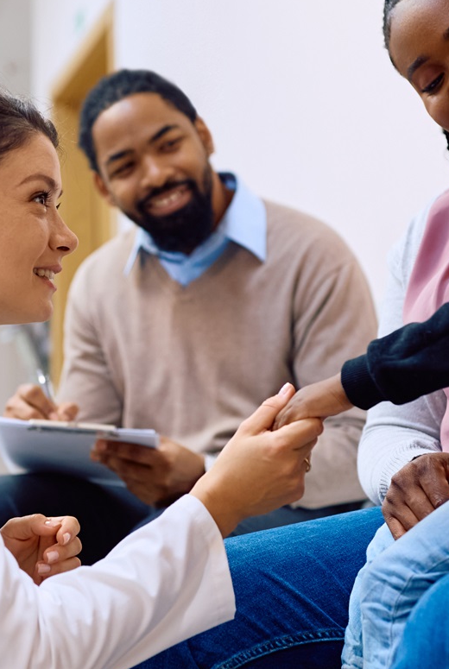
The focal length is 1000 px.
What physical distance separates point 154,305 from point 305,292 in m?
0.34

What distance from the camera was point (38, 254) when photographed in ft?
3.74

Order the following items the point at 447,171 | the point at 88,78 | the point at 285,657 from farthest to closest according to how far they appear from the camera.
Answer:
the point at 88,78 > the point at 447,171 > the point at 285,657

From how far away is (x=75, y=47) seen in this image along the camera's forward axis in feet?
12.9

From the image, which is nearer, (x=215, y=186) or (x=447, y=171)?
(x=447, y=171)

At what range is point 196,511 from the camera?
37.7 inches

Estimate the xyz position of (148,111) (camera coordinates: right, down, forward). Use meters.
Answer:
(-0.16, -0.46, 2.07)

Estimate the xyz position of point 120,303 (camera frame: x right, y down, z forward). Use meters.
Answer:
(-0.21, -0.06, 2.06)

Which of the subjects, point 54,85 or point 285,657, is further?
point 54,85

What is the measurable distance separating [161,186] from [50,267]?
0.91 meters

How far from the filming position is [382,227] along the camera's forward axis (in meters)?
1.85

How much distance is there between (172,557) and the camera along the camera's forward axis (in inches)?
36.6

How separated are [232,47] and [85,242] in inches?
79.0

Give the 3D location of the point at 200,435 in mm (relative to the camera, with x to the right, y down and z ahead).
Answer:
(-44, 188, 1873)

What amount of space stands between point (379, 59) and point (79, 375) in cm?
89

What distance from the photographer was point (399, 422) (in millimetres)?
1224

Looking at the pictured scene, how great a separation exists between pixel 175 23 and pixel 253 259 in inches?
35.9

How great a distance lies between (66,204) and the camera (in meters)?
3.96

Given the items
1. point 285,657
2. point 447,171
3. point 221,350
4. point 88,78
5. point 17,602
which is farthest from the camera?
point 88,78

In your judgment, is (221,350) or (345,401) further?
(221,350)

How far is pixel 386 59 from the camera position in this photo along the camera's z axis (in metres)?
1.63

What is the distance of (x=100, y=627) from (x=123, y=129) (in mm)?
1378

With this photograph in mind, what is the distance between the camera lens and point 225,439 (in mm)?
1838
